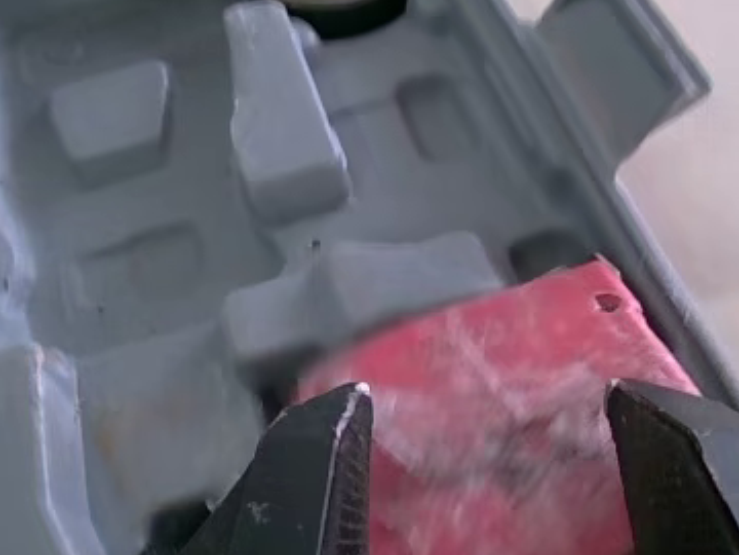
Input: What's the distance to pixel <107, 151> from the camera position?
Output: roughly 17.2 cm
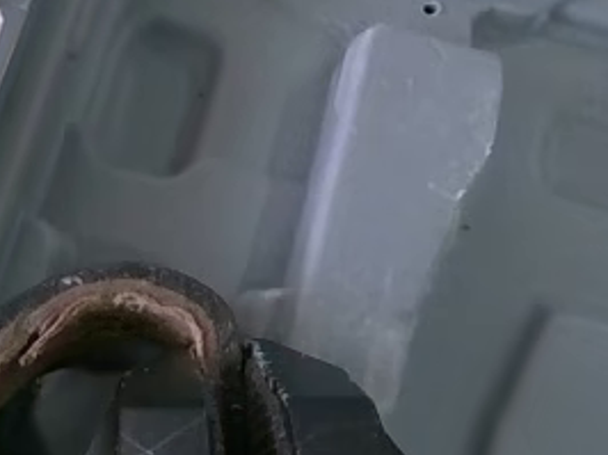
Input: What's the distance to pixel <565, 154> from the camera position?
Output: roughly 13.6 cm
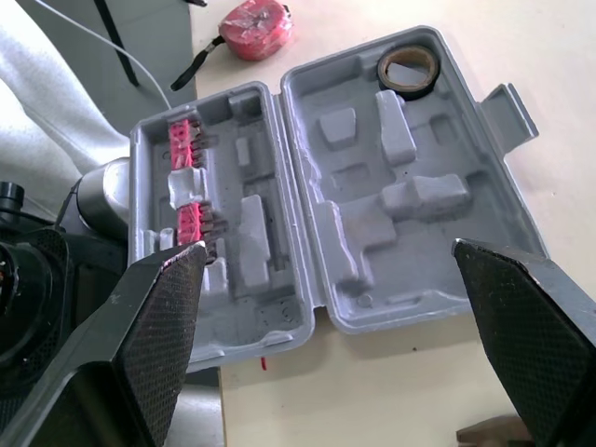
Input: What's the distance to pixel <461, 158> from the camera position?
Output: roughly 22.9 cm
